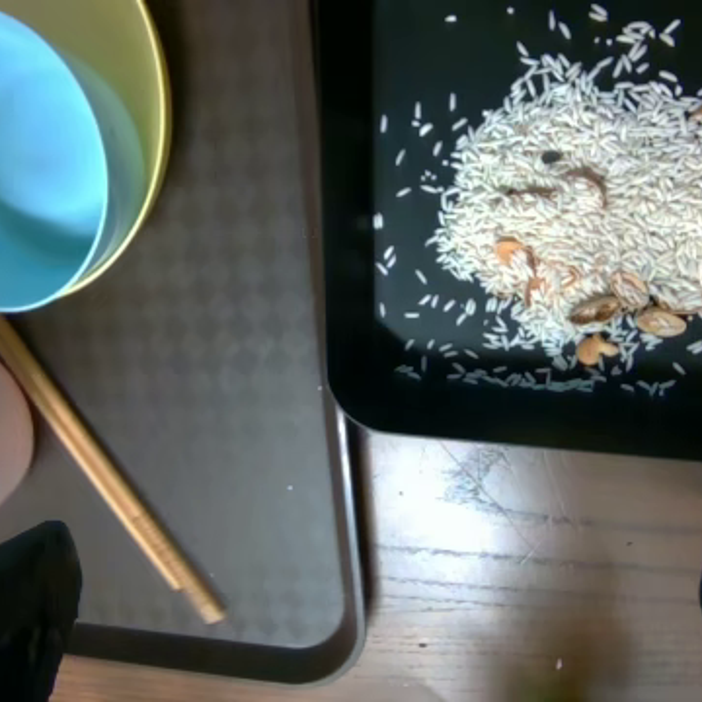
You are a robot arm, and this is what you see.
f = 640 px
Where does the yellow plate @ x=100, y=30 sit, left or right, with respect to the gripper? Confirmed: left.
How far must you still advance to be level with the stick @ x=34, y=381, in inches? 8.8 in ahead.
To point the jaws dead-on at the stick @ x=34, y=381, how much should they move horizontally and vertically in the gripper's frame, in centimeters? The sideways and vertical offset from the gripper's axis to the stick @ x=34, y=381 is 18.6 cm to the left and 8.3 cm down.
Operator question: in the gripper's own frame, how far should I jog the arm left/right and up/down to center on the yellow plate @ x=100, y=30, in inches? It's 4.8 in to the left and 3.3 in up.
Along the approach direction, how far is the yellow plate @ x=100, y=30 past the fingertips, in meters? Close to 0.227 m.
